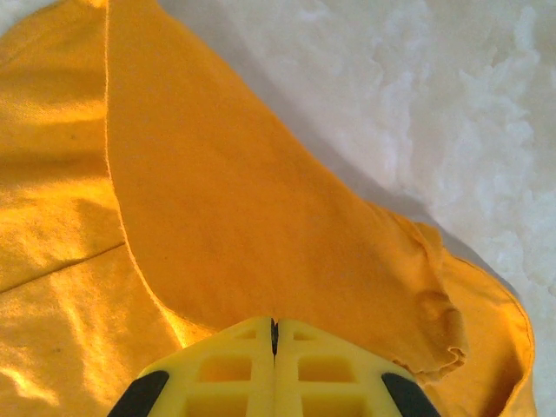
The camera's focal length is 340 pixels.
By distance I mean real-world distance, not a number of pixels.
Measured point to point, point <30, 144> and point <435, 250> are 219 millimetres apart.
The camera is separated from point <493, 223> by 228 millimetres.
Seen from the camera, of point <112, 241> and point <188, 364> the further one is point <112, 241>.
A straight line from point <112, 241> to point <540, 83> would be 272 millimetres long.
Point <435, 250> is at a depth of 205 millimetres.
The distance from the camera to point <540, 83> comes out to 215 millimetres.
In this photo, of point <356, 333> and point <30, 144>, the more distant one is point <356, 333>.
